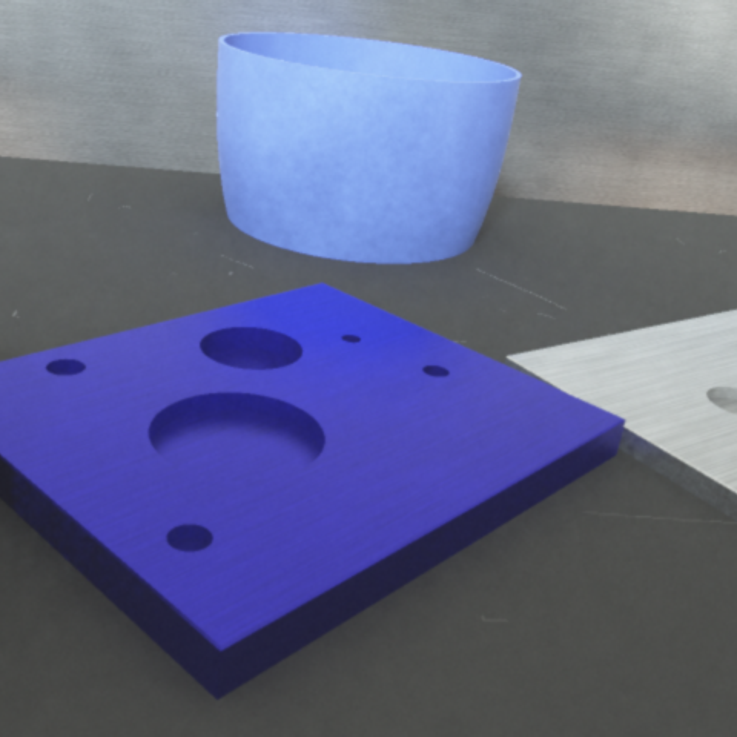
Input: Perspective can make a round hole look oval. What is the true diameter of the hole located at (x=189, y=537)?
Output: 0.010m.
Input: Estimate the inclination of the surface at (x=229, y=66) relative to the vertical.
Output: 0°.
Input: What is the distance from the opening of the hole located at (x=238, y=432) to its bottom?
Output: 0.006m.
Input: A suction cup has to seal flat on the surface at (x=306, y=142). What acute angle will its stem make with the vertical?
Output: 88°.
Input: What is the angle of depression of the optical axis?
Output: 25°.
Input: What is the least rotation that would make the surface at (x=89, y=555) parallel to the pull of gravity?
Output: 0°.
